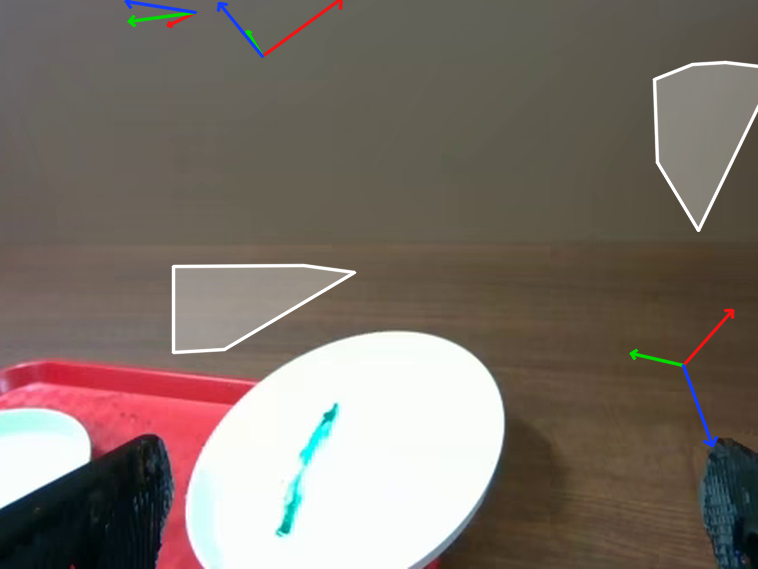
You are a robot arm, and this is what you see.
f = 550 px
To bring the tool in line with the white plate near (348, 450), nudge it left.
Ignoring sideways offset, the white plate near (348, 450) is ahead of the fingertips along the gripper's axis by 18.4 cm.
